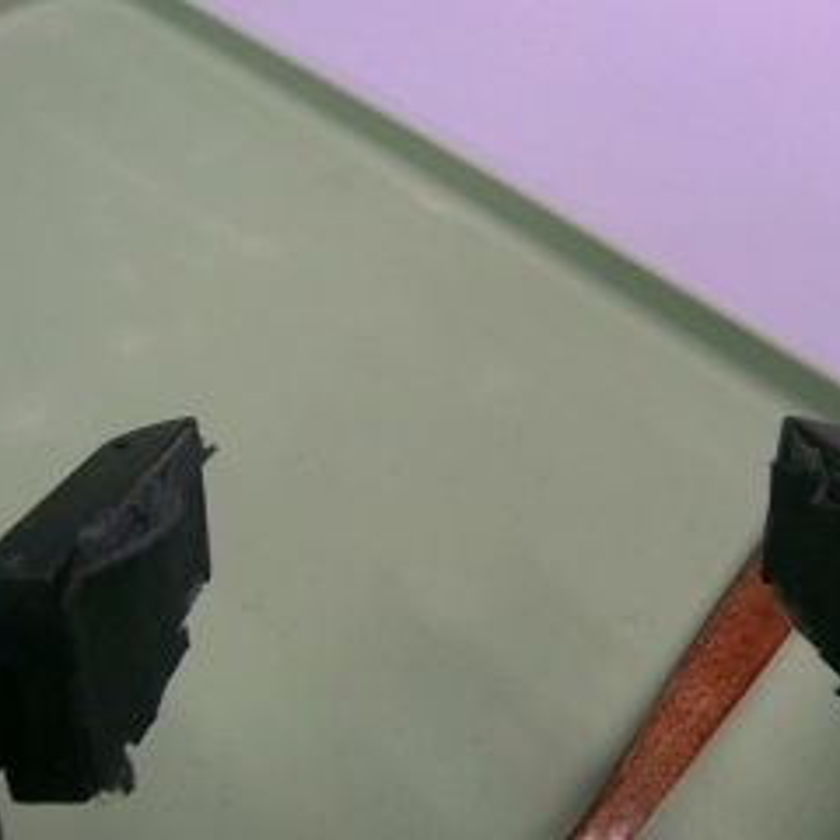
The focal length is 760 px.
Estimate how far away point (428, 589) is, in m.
0.171
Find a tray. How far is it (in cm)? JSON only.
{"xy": [61, 229], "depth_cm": 22.9}
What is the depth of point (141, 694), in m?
0.076
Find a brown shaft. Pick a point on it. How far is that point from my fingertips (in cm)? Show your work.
Where the fingertips would meet: at (482, 463), depth ≈ 11.2 cm
Brown shaft: at (740, 638), depth ≈ 16.2 cm
Forward = object depth − fingertip depth = 16.2 − 11.2 = 5.0 cm
Right of the fingertips ≈ 5.9 cm
Down from the fingertips ≈ 4.1 cm
Total distance = √(forward² + right² + down²) = √(5.0² + 5.9² + 4.1²) = 8.8 cm
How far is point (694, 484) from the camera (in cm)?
18.7
